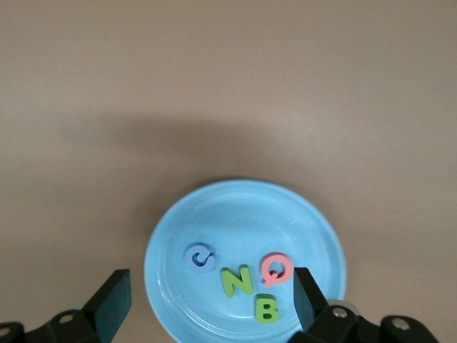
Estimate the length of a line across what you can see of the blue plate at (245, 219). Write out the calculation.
True size ~ 19.1 cm
Edges: (145, 261), (344, 261)
Size in the image = 344 - 145 = 199 px
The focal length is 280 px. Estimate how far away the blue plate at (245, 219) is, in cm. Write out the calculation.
Distance from the camera = focal length * true size / size in the image = 280 * 19.1 / 199 = 26.9 cm
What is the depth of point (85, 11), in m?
0.27
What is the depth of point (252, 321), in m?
0.29
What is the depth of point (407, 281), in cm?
27.8
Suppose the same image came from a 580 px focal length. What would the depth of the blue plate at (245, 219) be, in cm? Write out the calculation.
Distance from the camera = focal length * true size / size in the image = 580 * 19.1 / 199 = 55.7 cm
